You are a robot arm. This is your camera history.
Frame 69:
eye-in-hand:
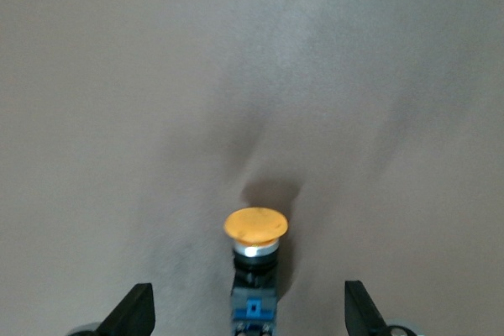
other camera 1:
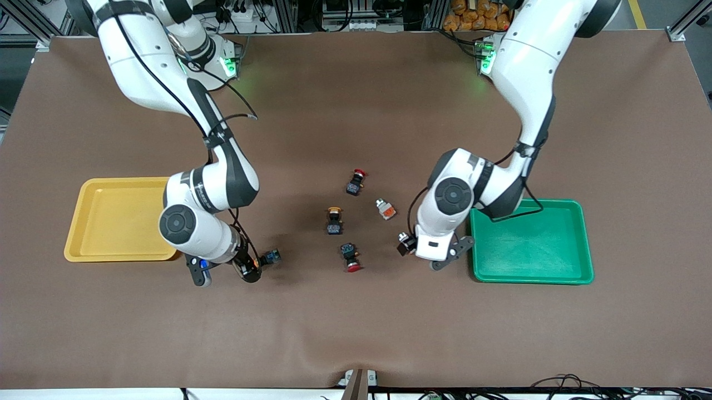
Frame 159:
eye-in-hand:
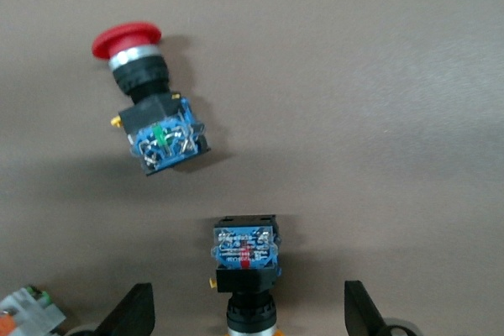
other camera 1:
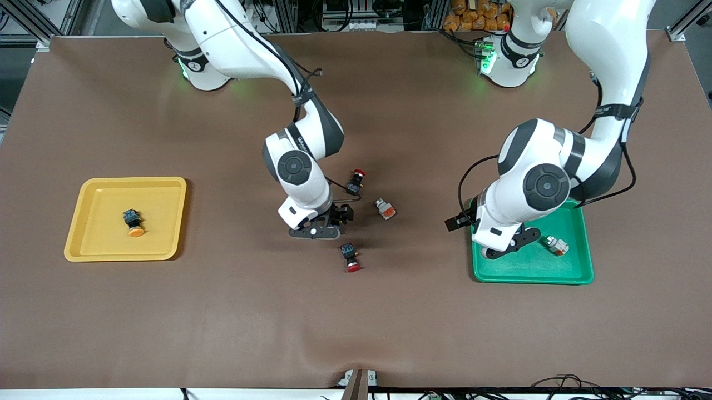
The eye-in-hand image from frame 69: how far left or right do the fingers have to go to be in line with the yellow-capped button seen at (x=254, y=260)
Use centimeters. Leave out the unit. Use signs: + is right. 0.1
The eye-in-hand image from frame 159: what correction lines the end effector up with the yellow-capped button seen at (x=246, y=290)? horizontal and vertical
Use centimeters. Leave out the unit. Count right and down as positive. (-0.3, 1.0)
